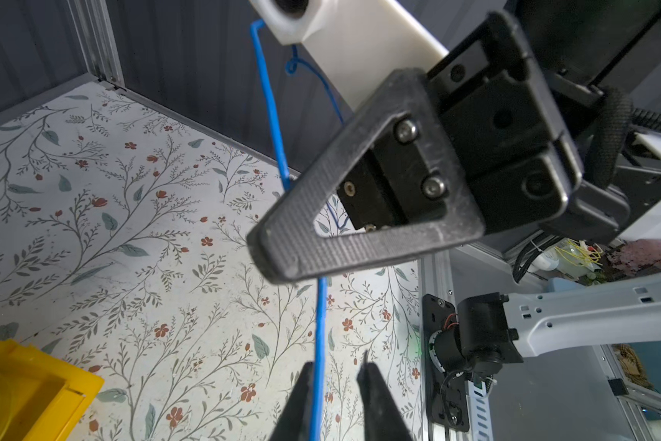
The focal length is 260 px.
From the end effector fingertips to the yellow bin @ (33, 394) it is 342 millimetres.
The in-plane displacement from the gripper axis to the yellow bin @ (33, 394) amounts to 290 millimetres to the left and 153 millimetres down.
